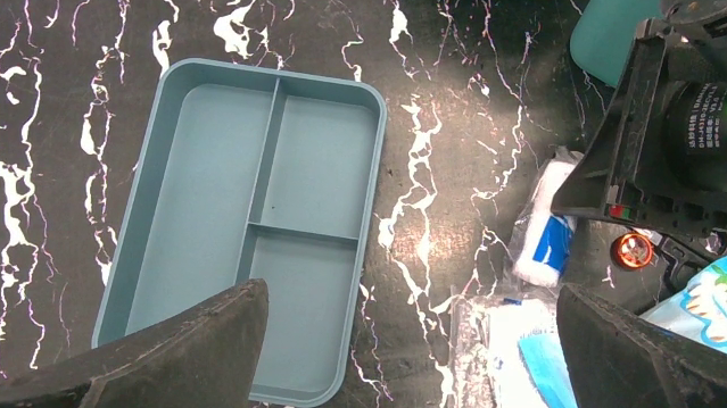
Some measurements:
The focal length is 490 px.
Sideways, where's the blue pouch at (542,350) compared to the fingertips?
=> Right by 0.081 metres
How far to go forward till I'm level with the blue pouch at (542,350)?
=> 0.061 metres
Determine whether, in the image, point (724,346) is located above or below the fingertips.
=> Below
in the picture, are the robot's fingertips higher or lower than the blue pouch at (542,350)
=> Higher
